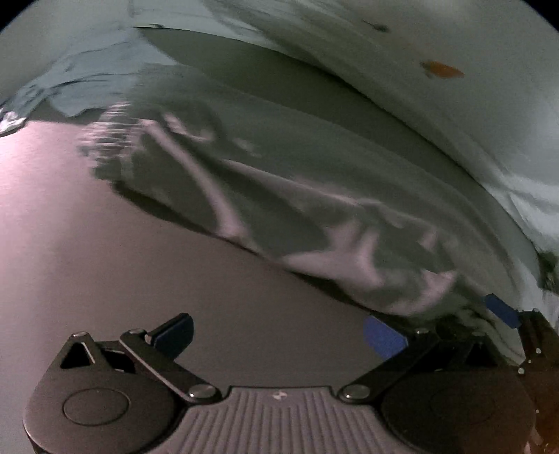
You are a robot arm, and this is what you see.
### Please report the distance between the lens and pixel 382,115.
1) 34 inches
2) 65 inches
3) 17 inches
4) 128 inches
3

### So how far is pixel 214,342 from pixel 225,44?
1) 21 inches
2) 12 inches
1

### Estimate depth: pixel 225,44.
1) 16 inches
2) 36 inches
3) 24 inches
1

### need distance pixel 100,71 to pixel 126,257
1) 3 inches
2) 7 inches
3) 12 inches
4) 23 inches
3

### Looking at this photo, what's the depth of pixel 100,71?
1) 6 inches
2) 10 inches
2

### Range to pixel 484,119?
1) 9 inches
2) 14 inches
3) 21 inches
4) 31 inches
2

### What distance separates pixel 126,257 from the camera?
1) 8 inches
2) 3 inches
1

